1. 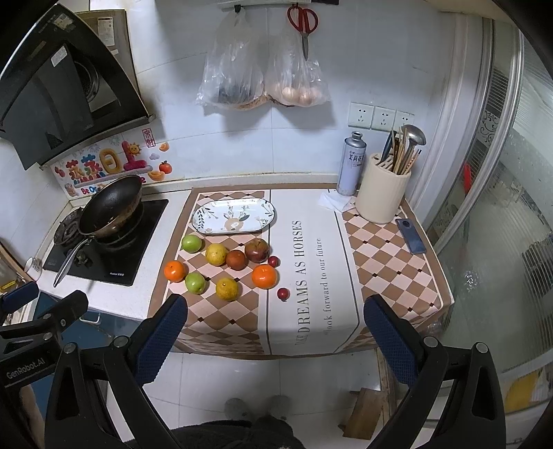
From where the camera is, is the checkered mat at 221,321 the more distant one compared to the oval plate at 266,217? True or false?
false

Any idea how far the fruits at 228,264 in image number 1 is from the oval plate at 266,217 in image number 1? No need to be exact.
roughly 9 inches

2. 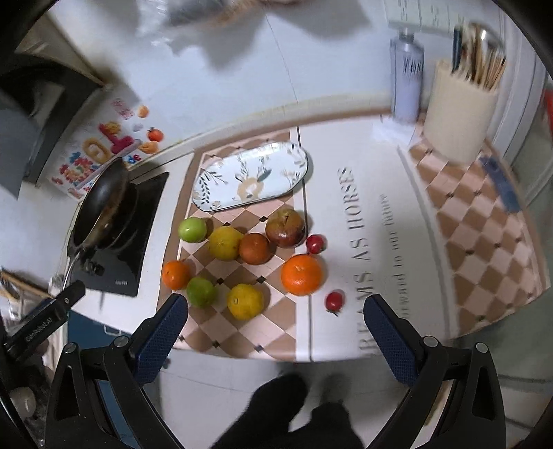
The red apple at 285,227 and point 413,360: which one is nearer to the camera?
Going with point 413,360.

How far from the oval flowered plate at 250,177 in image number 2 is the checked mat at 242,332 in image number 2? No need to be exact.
Roughly 13 inches in a straight line.

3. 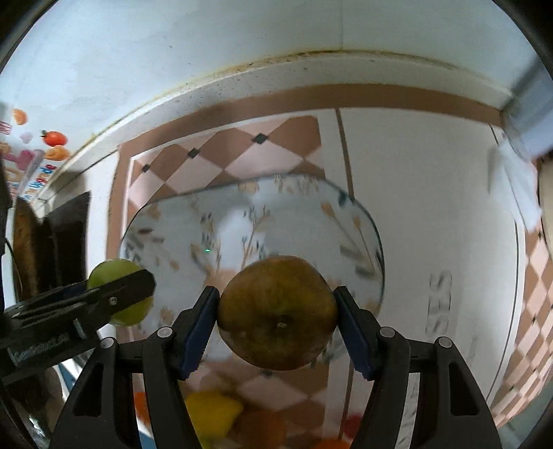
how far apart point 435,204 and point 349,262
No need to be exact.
It's about 4 inches.

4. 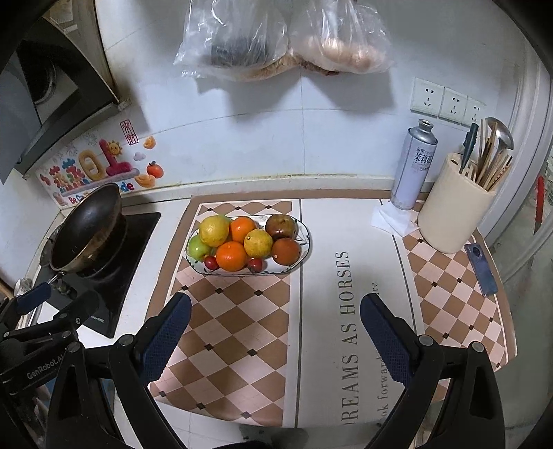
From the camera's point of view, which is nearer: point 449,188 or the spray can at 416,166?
Should be point 449,188.

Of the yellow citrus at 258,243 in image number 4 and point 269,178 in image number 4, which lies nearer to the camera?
The yellow citrus at 258,243 in image number 4 is closer.

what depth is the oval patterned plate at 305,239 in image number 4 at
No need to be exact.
Close to 18 inches.

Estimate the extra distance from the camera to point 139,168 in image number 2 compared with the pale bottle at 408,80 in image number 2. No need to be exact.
It's 14 inches deeper.

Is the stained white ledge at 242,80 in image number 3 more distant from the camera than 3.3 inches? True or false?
true

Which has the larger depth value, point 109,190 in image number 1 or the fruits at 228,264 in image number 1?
Point 109,190 in image number 1 is the farther one.

